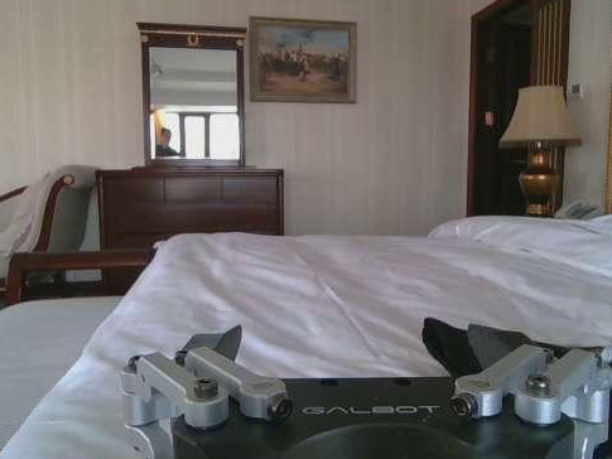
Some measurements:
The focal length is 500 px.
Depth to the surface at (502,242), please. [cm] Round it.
157 centimeters
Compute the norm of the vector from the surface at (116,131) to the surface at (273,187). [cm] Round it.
123 centimeters
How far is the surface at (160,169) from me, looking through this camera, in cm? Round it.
320 centimeters
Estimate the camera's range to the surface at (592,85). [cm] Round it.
261 centimeters
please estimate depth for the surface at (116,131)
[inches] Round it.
141 inches
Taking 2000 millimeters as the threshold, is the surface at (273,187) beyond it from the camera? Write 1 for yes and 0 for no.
1
